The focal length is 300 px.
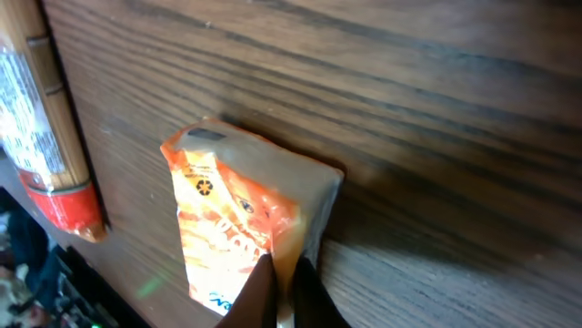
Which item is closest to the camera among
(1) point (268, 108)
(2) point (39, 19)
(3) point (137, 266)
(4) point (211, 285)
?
(1) point (268, 108)

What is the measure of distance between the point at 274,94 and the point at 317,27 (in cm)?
2.4

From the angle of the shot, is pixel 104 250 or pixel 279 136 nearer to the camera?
pixel 279 136

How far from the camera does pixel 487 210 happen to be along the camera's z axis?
2.66 inches

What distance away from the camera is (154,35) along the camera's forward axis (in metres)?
0.11

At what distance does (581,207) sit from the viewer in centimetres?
5.7

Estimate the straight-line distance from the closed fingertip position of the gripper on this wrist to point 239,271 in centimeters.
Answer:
2.4

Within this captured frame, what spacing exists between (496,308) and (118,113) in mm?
177

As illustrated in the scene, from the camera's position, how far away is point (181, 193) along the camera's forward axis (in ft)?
0.35

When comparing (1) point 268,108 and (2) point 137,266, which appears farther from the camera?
(2) point 137,266

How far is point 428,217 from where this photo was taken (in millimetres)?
77

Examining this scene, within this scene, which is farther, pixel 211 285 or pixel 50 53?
pixel 50 53

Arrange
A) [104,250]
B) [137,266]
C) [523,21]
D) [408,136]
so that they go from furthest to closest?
[104,250]
[137,266]
[408,136]
[523,21]

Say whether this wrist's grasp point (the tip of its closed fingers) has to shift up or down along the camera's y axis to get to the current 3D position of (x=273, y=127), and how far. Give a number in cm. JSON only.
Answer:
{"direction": "up", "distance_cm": 4.6}

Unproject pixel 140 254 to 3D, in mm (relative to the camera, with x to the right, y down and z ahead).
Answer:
(-122, 76, 241)

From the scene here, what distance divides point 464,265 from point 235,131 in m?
0.08

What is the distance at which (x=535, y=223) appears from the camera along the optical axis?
63 millimetres

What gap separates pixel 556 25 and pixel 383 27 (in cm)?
2.9

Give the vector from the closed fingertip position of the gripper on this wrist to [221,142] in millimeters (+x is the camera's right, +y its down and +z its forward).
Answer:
(-22, -41, 2)

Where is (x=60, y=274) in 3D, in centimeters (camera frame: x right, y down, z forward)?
(-32.1, 15.7, 41.1)

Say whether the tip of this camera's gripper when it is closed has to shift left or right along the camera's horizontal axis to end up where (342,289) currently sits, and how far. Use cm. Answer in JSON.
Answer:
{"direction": "right", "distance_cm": 2.0}

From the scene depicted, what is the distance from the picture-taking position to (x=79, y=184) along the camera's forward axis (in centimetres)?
21.6

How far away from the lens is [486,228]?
69mm

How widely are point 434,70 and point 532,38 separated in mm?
16

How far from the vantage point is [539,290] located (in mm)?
68

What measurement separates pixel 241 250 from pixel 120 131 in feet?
0.36

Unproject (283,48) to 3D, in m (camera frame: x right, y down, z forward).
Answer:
(-0.001, -0.031, 0.081)
